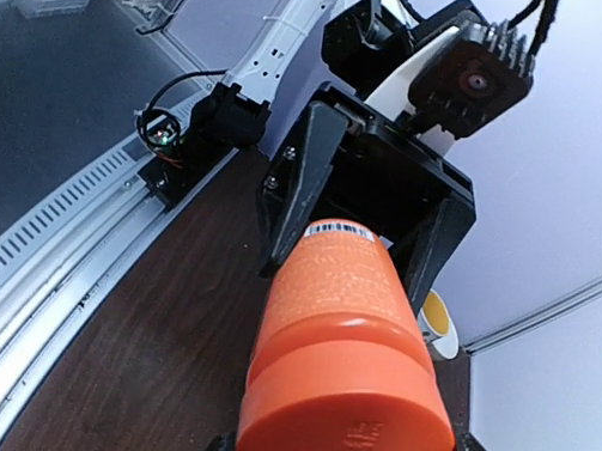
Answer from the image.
**Question:** Does the camera see point (442, 114) from a shorter distance than point (548, 247)?
**Answer:** Yes.

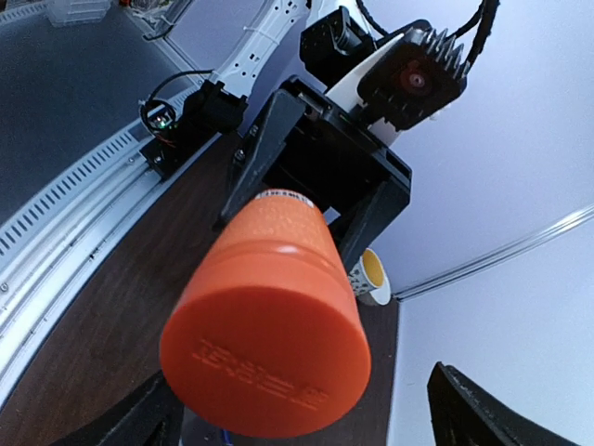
**Question:** Does the camera see point (189, 270) from a shorter distance than point (225, 400)?
**Answer:** No.

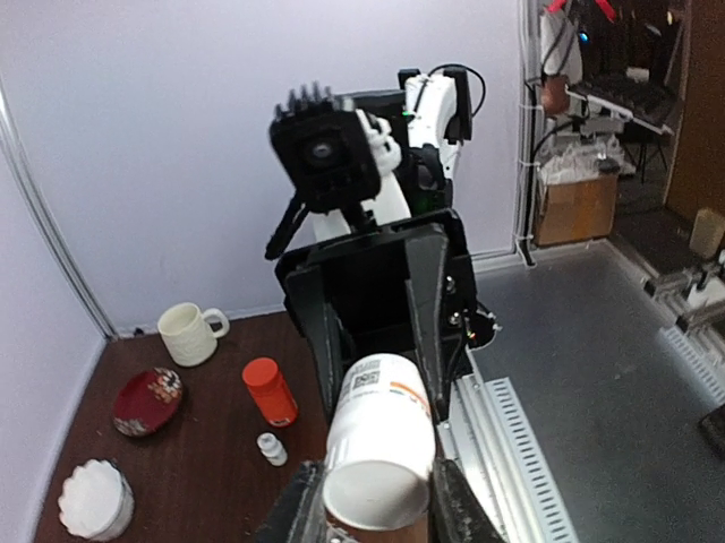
**Question:** Does the camera see point (250, 290) from a shorter distance than point (216, 89)?
**Answer:** No.

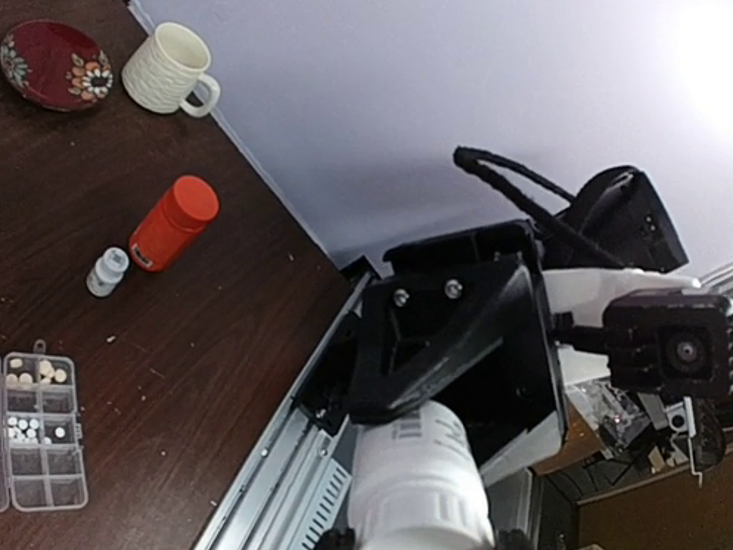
**Question:** Does the camera see point (64, 323) from a shorter distance than point (338, 19)?
**Answer:** Yes.

